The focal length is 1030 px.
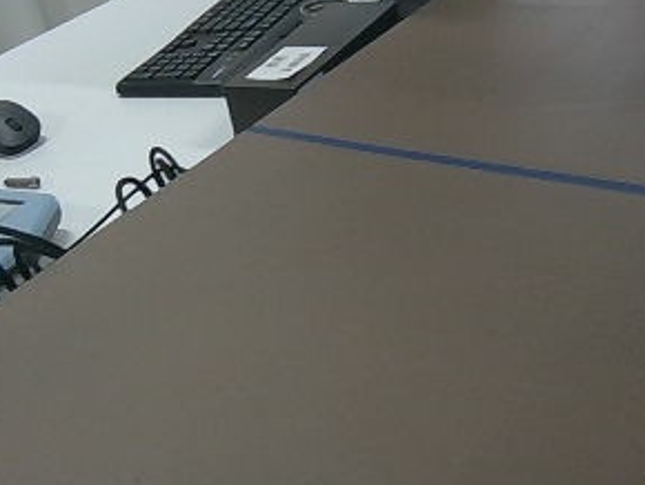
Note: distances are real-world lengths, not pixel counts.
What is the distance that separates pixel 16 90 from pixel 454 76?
652 mm

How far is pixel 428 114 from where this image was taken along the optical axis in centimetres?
74.8

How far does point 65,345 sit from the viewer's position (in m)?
0.568

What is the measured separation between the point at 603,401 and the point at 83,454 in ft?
0.791

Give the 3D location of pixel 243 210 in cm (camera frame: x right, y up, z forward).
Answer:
(-5.1, 2.1, 66.9)

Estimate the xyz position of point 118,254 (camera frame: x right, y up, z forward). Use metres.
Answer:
(-0.128, -0.008, 0.647)

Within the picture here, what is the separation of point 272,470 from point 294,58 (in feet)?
1.960

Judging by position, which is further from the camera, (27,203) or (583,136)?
(27,203)

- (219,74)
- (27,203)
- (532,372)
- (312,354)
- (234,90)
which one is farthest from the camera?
(219,74)

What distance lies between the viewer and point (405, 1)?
3.728 feet

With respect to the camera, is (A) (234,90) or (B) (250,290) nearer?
(B) (250,290)

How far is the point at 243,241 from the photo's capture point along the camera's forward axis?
63.5 centimetres

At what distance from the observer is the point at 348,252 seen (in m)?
0.602

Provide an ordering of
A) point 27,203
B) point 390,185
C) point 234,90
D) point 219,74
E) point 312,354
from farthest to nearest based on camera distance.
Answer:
point 219,74 → point 234,90 → point 27,203 → point 390,185 → point 312,354

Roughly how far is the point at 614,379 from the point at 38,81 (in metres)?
0.960

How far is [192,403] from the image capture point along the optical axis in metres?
0.505

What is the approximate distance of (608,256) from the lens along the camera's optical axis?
0.555 meters

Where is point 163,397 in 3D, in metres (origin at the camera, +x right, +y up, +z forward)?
(-0.080, -0.077, 0.514)

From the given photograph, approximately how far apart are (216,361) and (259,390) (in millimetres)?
38

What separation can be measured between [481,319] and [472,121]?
237 mm

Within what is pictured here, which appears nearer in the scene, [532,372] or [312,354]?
[532,372]

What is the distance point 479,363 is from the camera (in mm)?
495

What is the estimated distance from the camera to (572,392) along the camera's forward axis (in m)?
0.466
